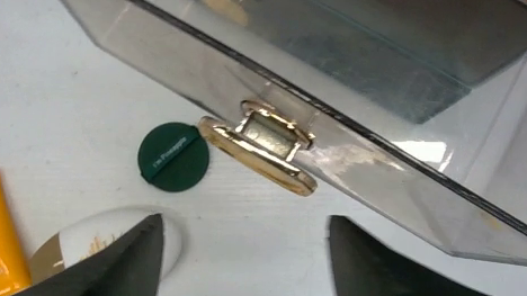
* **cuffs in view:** no
